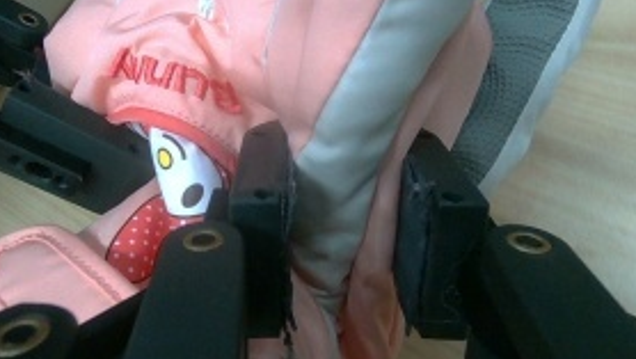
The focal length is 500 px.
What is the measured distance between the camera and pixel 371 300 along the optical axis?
0.319 ft

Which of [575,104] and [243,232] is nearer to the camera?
[243,232]

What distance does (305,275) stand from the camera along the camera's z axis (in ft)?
0.31

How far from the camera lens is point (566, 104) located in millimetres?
187

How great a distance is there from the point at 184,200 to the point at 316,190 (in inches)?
1.03

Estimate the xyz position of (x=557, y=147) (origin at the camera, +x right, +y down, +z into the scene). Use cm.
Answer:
(8.5, -1.2, 18.2)

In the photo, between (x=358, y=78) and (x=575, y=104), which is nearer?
(x=358, y=78)

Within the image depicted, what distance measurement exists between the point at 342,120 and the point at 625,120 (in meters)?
0.14

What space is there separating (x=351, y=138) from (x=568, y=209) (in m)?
0.12

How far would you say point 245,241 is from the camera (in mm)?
74

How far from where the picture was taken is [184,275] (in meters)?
0.06

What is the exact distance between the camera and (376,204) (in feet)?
0.30

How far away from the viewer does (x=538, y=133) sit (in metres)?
0.18

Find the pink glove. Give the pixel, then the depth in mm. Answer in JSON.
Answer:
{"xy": [342, 40], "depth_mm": 78}

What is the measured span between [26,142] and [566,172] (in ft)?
0.55

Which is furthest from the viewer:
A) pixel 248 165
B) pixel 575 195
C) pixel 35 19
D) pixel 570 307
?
pixel 575 195

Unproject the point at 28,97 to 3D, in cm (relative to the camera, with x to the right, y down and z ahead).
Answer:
(-6.1, -1.7, 10.0)

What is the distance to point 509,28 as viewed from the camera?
0.443ft
